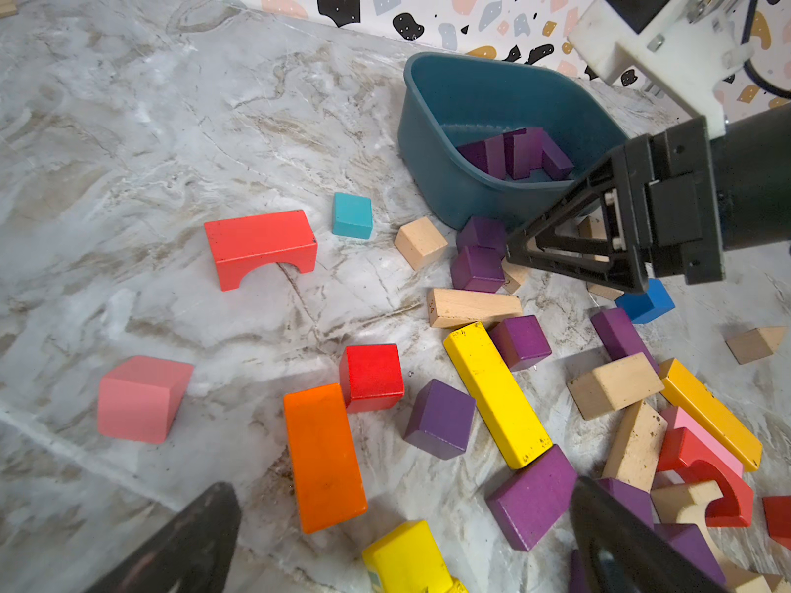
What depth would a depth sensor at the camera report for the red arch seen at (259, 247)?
19.3 cm or so.
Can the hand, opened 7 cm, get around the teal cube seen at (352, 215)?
Yes.
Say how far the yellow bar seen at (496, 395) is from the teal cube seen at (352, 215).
approx 15.4 cm
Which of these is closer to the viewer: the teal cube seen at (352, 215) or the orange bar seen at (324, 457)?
The orange bar is nearer the lens.
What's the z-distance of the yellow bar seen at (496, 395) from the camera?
It's roughly 21.3 cm from the lens.
